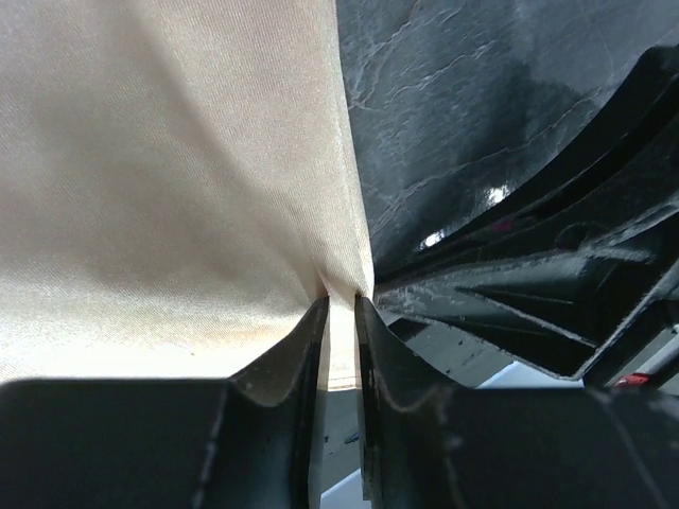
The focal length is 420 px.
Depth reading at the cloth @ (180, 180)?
The distance from the camera to the cloth @ (180, 180) is 10.9 centimetres.
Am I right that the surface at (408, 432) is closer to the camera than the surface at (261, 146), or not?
Yes
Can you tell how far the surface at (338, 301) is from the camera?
The surface at (338, 301) is at a depth of 15.2 centimetres.
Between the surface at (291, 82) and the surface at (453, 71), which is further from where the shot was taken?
Of the surface at (453, 71) and the surface at (291, 82), the camera is farther from the surface at (453, 71).
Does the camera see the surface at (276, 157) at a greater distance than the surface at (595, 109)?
No
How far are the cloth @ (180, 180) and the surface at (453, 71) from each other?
The cloth @ (180, 180) and the surface at (453, 71) are 9.0 centimetres apart.
